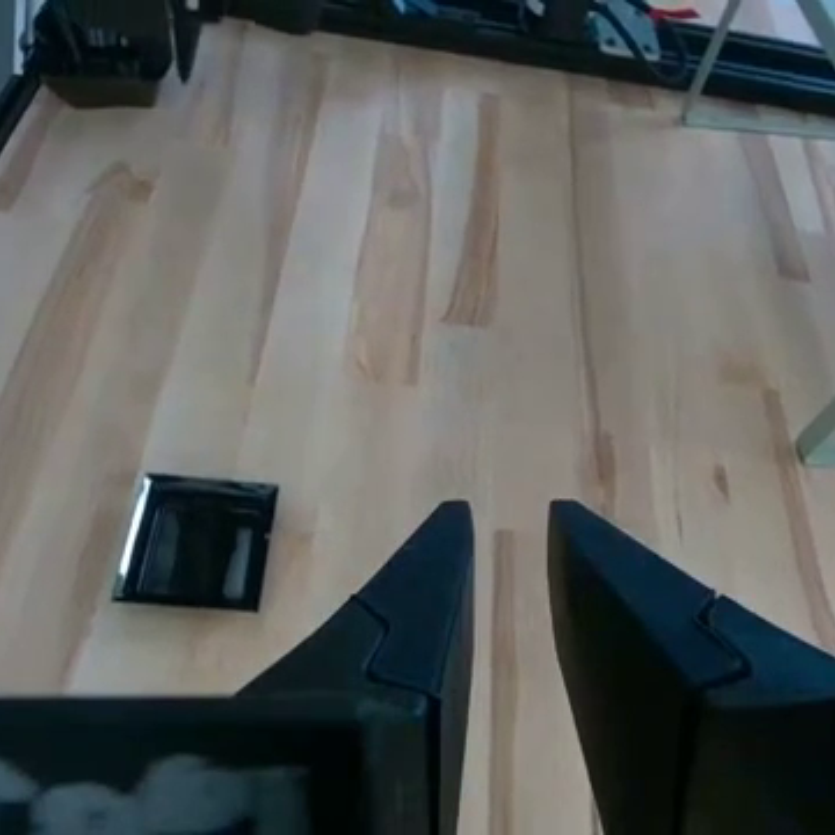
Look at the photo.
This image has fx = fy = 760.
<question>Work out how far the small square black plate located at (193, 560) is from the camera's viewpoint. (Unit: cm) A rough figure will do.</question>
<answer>34</answer>
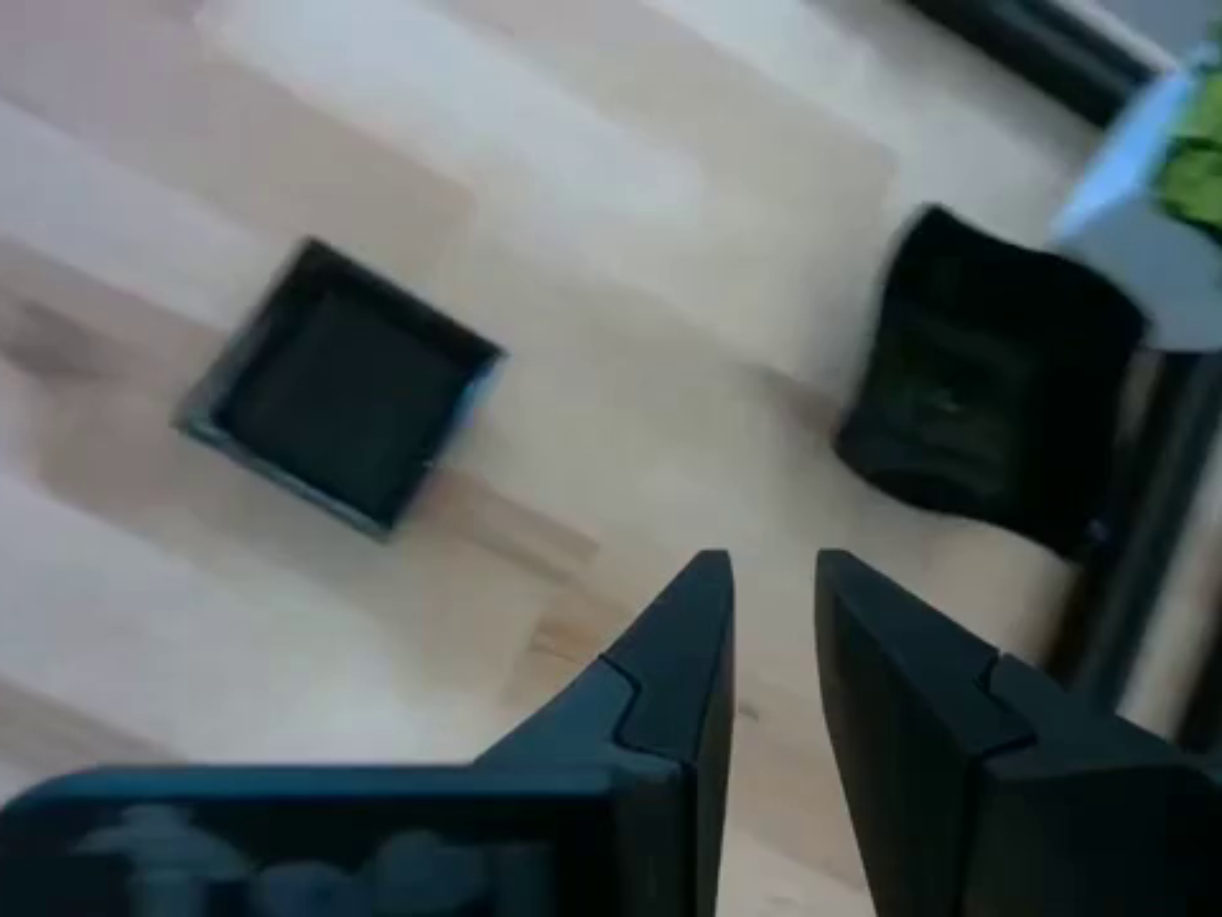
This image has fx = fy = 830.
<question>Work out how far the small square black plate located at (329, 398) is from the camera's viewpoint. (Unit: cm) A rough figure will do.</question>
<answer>23</answer>
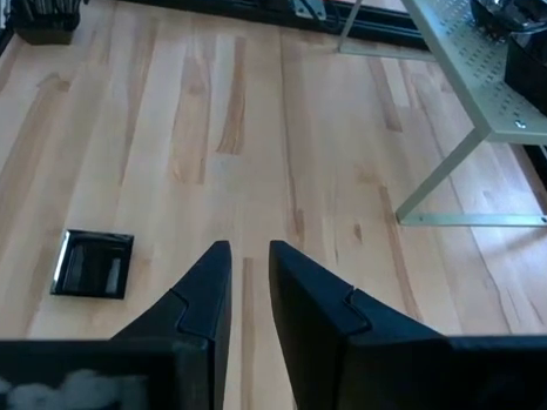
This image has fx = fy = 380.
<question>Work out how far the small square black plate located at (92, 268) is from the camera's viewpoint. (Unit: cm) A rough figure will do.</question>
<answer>34</answer>
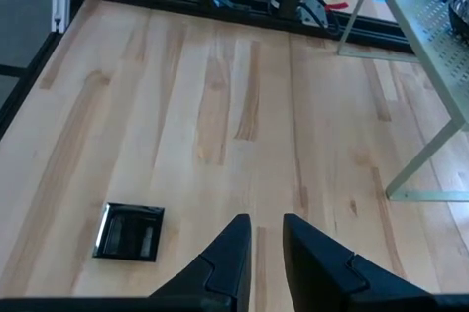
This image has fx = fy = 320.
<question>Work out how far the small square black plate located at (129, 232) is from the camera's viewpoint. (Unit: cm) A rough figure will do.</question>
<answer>34</answer>
